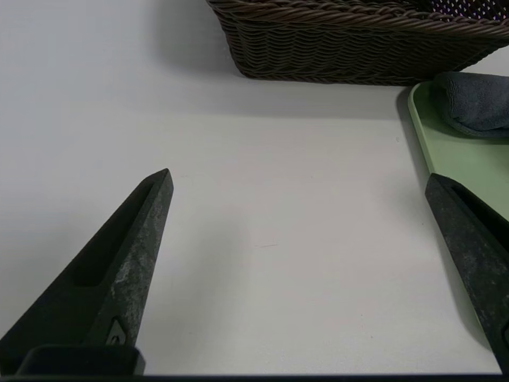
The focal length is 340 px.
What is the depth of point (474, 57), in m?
0.319
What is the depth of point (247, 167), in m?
0.292
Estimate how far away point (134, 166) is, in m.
0.279
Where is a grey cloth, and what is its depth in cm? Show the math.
Pixel: (492, 106)
Edge pixels: (499, 137), (505, 76)
Size in the image = √((505 - 499)² + (137 - 76)²) = 61 px
Actual size ≈ 5.7 cm
Depth = focal length · actual size / size in the image = 340 · 5.7 / 61 = 31.8 cm
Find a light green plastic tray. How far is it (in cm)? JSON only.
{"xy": [497, 166], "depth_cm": 32.5}
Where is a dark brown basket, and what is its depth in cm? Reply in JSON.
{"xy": [353, 41], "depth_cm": 29.0}
